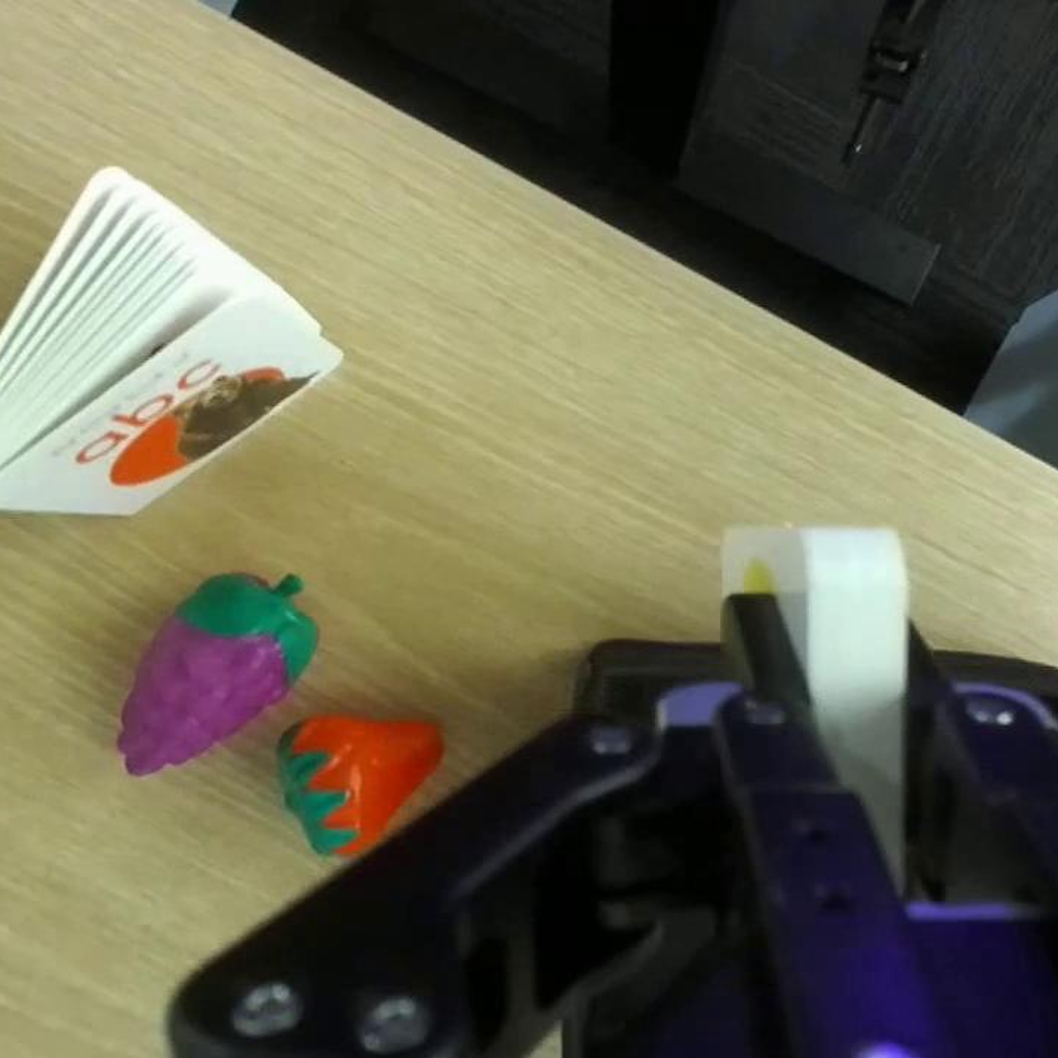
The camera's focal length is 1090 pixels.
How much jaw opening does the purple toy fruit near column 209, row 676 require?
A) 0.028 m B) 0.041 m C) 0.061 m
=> B)
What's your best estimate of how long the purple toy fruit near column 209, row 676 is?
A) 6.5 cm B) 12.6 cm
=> A)
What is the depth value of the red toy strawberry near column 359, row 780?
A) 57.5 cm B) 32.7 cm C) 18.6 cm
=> B)
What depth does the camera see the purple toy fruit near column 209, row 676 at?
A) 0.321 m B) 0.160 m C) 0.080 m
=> A)
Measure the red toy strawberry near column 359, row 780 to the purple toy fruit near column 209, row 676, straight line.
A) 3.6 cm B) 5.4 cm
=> B)
